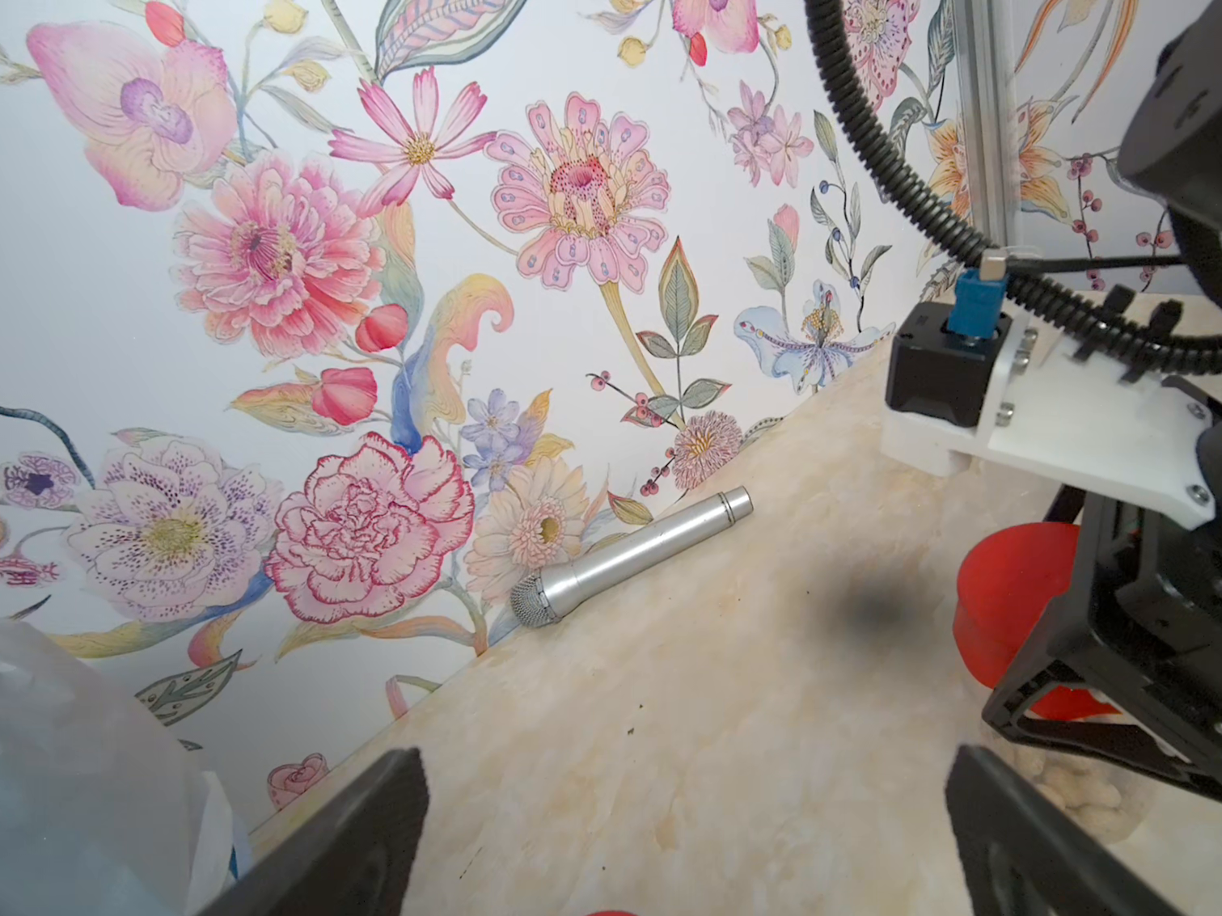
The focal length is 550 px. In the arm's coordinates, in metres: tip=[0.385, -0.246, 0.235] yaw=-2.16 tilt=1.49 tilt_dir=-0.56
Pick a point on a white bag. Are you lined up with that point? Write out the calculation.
White bag: at (78, 826)
Where the gripper would land if lowered vertically: below the picture
Gap right in the picture: about -0.226 m
Gap up in the picture: about 0.043 m
Picture right, in the arm's axes = (cos(yaw), sin(yaw)) = (cos(-2.16), sin(-2.16)) = (-0.556, -0.831)
Picture up, in the arm's axes = (-sin(yaw), cos(yaw)) = (0.831, -0.556)
Move = gap right * picture right + gap up * picture up = -0.226 * (-0.556, -0.831) + 0.043 * (0.831, -0.556) = (0.161, 0.164) m
New position = tip + move = (0.385, -0.246) + (0.161, 0.164) = (0.546, -0.082) m
Distance to move = sqrt(0.161^2 + 0.164^2) = 0.230 m
Lined up (within 0.02 m)? 0.230 >= 0.02, so no
